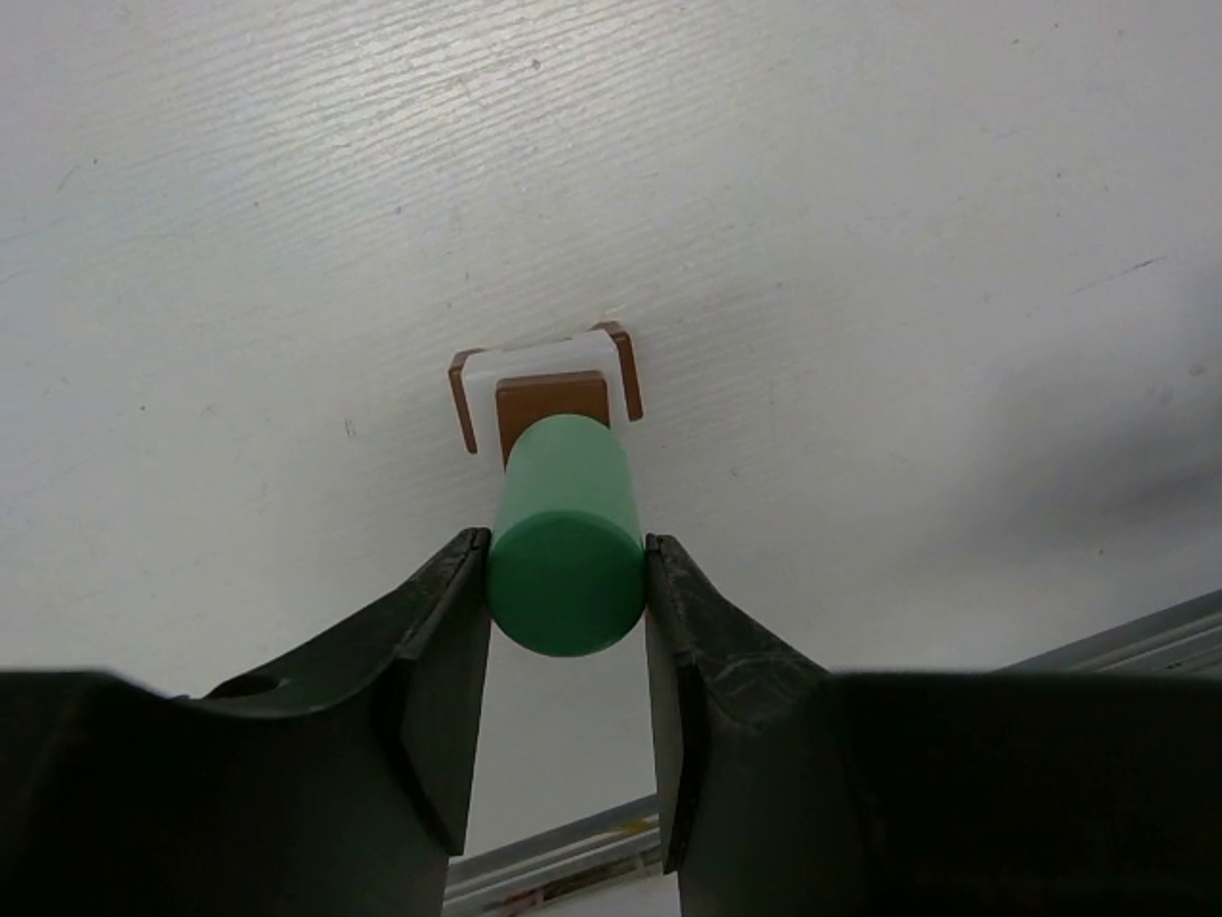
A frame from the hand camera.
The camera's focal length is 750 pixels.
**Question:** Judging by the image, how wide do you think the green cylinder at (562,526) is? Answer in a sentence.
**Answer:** I'd put it at 26 mm.

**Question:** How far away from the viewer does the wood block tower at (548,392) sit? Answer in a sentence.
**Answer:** The camera is 200 mm from the wood block tower at (548,392).

